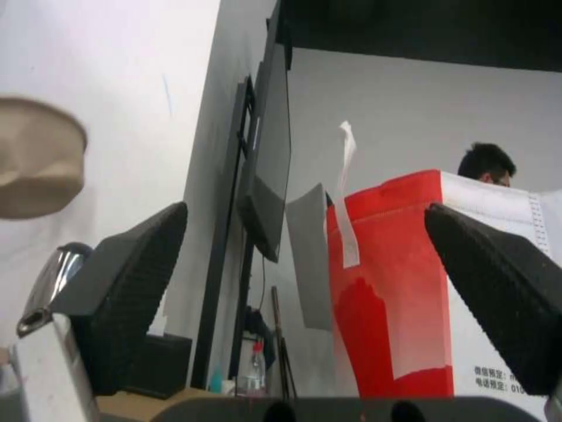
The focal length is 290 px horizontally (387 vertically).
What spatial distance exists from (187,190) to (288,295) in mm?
1933

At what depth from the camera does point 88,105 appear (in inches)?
37.08

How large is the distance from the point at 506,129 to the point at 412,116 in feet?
2.807

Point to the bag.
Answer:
(398, 282)

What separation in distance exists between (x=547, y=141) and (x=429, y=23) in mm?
1336

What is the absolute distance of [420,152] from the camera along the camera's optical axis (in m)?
2.680

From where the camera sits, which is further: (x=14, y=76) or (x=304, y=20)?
(x=304, y=20)

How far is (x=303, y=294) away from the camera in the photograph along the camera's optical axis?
2.074m

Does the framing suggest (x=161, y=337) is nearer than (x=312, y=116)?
Yes

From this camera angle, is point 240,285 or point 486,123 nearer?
point 240,285

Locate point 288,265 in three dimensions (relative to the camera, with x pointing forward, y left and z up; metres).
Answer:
(2.721, -0.076, -0.382)

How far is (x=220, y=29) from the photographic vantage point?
0.992 meters

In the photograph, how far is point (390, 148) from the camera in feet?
8.892

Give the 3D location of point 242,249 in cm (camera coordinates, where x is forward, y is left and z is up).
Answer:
(145.5, 19.4, -14.2)

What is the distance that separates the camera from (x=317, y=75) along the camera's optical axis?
2.913 meters

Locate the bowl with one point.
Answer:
(35, 157)

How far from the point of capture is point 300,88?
289.9cm

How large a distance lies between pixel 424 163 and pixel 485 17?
1.129 meters

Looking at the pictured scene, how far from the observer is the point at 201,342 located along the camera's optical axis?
90.9 centimetres
